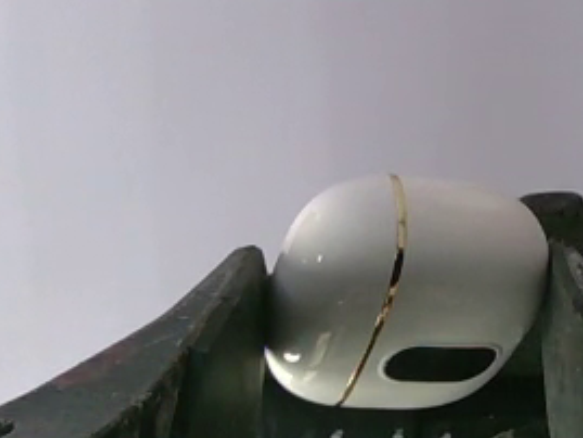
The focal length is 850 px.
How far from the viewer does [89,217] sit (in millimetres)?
888

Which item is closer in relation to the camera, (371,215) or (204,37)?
(371,215)

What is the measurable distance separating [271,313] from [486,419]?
4.35 inches

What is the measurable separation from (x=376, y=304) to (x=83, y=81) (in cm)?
79.2

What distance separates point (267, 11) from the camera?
0.86m

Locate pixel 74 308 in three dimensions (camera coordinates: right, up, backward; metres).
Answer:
(-0.209, -0.087, -0.894)

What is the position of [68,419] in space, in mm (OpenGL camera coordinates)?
(-19, -18, -81)

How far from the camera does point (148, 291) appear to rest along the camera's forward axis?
0.89m

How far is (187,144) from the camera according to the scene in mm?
875

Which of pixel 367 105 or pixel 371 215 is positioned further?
pixel 367 105

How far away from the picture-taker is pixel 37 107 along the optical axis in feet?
2.90

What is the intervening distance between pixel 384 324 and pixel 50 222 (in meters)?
0.80

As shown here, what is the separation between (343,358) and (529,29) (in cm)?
76.8

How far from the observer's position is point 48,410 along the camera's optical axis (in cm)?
8.5

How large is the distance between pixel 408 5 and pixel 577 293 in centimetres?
77.5

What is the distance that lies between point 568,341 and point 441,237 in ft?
0.09

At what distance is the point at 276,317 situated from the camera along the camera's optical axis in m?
0.14

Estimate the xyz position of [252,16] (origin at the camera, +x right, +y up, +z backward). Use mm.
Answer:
(-38, 205, -862)

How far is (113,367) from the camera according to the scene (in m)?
0.10

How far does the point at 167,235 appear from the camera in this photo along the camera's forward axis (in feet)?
2.90
